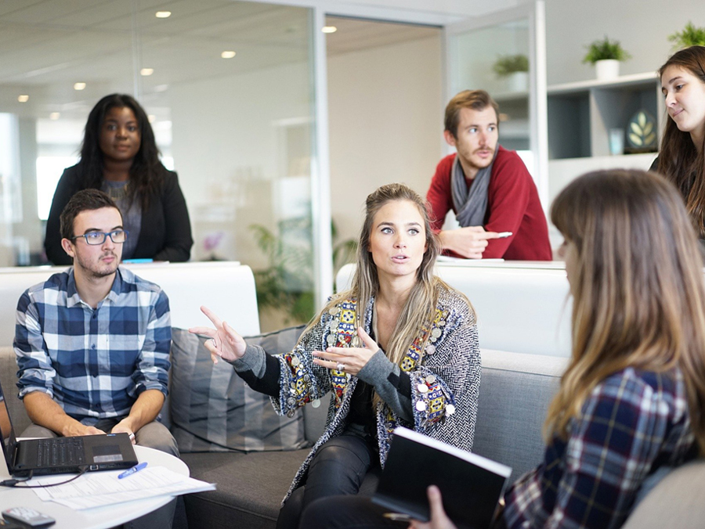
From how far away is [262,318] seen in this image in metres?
4.79

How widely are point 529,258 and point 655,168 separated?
754 mm

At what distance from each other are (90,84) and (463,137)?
85.0 inches

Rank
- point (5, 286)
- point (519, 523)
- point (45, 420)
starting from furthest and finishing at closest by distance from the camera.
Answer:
point (5, 286)
point (45, 420)
point (519, 523)

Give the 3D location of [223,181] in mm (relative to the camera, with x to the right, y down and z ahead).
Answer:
(-739, -479, 4582)

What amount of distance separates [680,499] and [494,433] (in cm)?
104

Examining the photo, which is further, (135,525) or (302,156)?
(302,156)

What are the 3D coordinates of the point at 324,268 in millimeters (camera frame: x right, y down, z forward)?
(-169, 26, 4852)

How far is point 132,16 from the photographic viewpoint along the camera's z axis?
14.1 ft

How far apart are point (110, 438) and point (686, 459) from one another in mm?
1263

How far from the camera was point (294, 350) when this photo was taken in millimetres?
2186

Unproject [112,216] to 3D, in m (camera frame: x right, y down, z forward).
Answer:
(-0.74, -0.15, 2.47)

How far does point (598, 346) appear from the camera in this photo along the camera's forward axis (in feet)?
3.82

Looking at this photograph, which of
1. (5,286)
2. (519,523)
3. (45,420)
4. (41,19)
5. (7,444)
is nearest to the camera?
(519,523)

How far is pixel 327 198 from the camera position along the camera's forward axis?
4863 millimetres

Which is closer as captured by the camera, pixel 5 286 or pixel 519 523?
pixel 519 523

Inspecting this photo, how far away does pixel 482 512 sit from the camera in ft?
4.39

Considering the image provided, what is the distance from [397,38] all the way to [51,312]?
4575 millimetres

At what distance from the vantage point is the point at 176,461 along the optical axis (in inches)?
70.2

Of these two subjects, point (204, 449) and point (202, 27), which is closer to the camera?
point (204, 449)

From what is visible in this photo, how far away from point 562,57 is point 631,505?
4.83m

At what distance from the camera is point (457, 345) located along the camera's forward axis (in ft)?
6.49

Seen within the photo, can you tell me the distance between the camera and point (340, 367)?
73.2 inches
